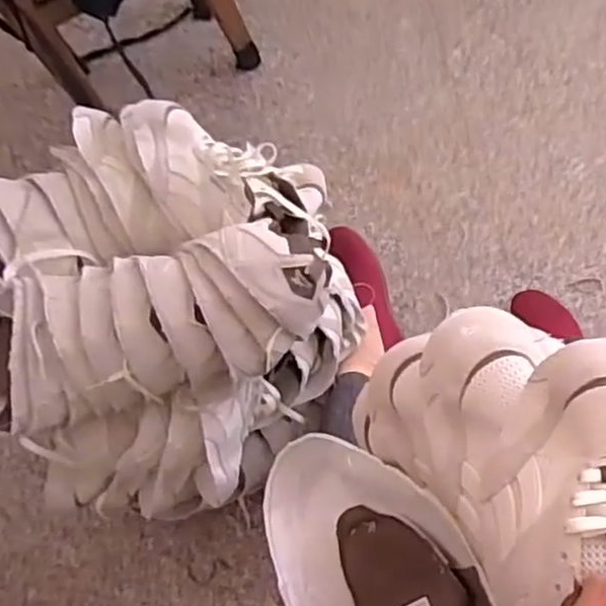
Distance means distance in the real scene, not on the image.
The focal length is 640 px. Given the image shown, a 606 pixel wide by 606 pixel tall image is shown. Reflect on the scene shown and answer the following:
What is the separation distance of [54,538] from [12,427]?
1.113ft

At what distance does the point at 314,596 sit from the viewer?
44.7 cm

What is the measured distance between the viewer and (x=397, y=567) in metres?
0.440

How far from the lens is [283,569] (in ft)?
1.469

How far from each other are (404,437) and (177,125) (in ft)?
1.483

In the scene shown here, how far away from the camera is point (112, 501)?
796 mm

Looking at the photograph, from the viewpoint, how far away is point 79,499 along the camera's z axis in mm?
800

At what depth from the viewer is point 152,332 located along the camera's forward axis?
67.6 cm

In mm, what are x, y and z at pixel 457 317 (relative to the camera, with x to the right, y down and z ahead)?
(112, 12, 441)

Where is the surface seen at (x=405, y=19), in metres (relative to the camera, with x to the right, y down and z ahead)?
(0.215, -0.525, 1.274)

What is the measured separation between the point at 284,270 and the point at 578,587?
413 mm

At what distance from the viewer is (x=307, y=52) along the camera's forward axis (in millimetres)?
1291

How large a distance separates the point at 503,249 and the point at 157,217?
519 millimetres

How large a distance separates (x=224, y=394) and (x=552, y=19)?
0.965 meters

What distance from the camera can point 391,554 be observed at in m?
0.443

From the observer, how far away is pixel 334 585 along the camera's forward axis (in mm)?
452

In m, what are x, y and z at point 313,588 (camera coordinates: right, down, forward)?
(0.011, 0.206, 0.449)
